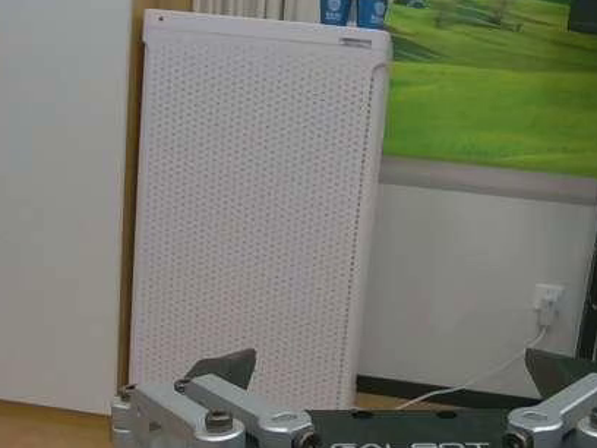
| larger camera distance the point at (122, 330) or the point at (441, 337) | the point at (441, 337) |
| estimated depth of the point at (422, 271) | 1.78 m |
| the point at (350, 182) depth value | 1.30 m |
